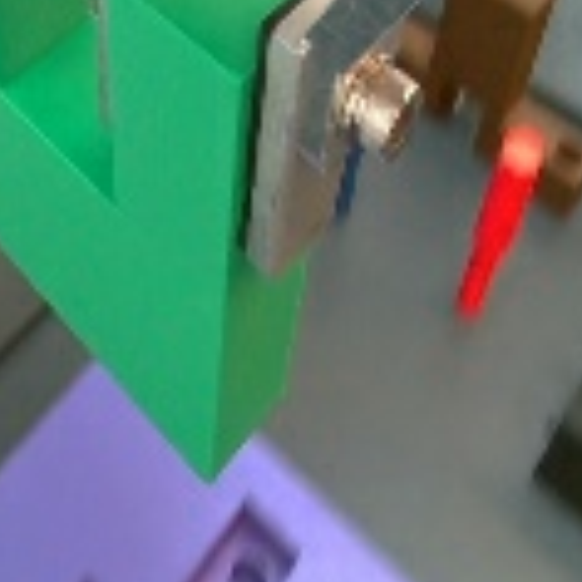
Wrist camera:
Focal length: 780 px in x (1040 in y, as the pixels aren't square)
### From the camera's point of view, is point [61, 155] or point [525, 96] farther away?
point [525, 96]

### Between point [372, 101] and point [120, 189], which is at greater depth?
point [120, 189]

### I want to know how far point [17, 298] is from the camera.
approx. 45.9 cm

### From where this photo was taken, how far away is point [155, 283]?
approx. 17.3 cm

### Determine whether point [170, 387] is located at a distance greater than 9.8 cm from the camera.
yep

